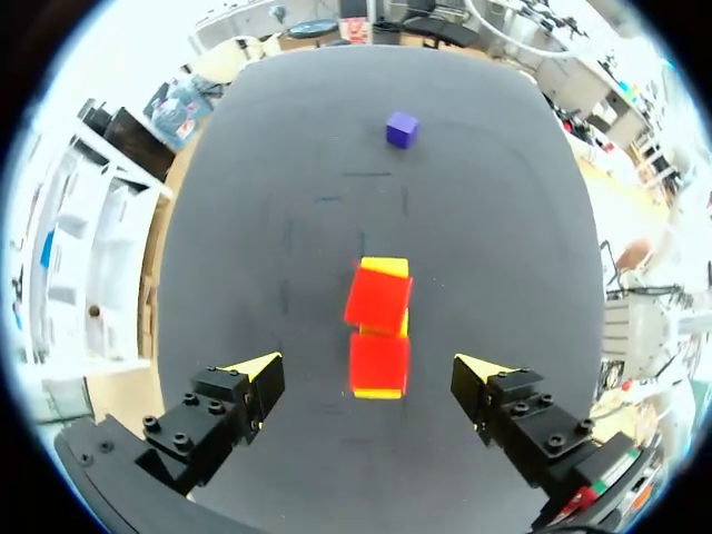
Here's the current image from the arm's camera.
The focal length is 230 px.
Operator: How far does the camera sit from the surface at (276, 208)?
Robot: Somewhere near 256 mm.
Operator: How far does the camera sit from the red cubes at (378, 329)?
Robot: Somewhere near 114 mm.
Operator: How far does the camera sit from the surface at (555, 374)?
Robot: Somewhere near 210 mm.
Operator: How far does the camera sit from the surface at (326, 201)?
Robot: Somewhere near 255 mm.
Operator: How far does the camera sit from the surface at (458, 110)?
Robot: Somewhere near 277 mm.
